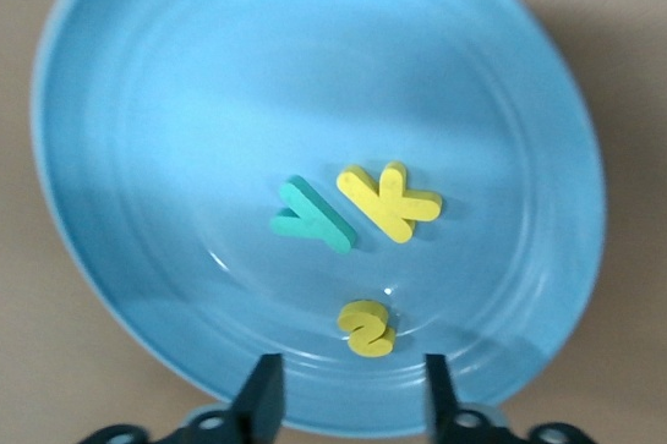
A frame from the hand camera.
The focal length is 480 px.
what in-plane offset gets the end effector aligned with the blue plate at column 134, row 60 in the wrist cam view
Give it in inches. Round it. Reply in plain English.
Slide 3 inches left and 4 inches up.
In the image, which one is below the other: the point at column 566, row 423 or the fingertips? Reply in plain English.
The point at column 566, row 423 appears below the fingertips in the image.
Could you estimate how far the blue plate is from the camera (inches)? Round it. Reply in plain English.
About 6 inches.
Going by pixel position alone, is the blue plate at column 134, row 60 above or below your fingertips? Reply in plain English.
The blue plate at column 134, row 60 appears above the fingertips in the picture.
